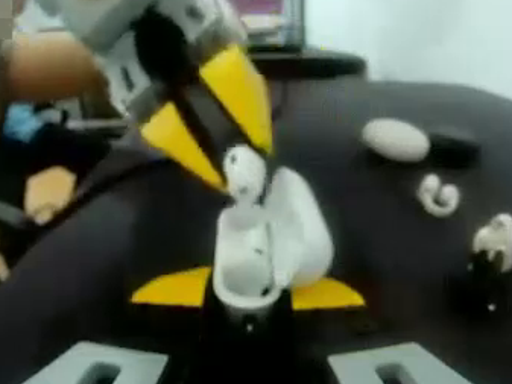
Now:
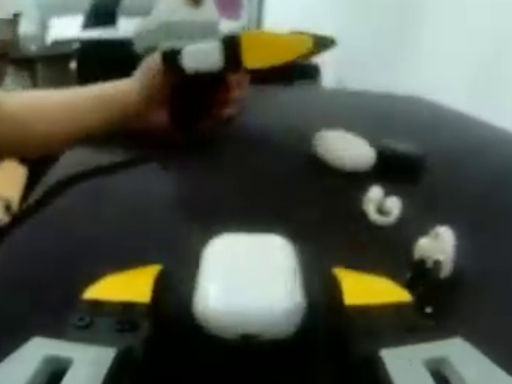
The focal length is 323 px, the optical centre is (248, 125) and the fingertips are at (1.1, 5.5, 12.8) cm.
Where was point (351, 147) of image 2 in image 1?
[403, 138]
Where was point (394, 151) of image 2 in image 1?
[447, 139]
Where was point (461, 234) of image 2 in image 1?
out of view
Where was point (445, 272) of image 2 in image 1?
[507, 265]
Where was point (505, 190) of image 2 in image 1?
out of view
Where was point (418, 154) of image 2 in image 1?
[473, 141]
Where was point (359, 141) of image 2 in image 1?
[410, 131]
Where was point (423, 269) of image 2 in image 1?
[484, 262]
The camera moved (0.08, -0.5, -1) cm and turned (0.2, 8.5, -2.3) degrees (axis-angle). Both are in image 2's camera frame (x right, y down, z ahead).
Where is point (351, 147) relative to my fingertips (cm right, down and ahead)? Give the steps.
In image 1: (403, 138)
Lens distortion: too large to triangulate
Depth by eye ≈ 27.1 cm
Right of the camera ≈ 9.0 cm
Down from the camera ≈ 2.0 cm
From the fingertips = (right, down, depth) - fingertips = (9.0, 2.0, 27.1) - (1.1, 5.5, 12.8) = (7.9, -3.5, 14.3) cm
Between the fingers? no
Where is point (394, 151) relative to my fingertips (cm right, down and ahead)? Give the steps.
In image 1: (447, 139)
Lens distortion: too large to triangulate
Depth by eye ≈ 27.7 cm
Right of the camera ≈ 13.5 cm
Down from the camera ≈ 2.4 cm
From the fingertips = (right, down, depth) - fingertips = (13.5, 2.4, 27.7) - (1.1, 5.5, 12.8) = (12.4, -3.1, 14.9) cm
Between the fingers? no
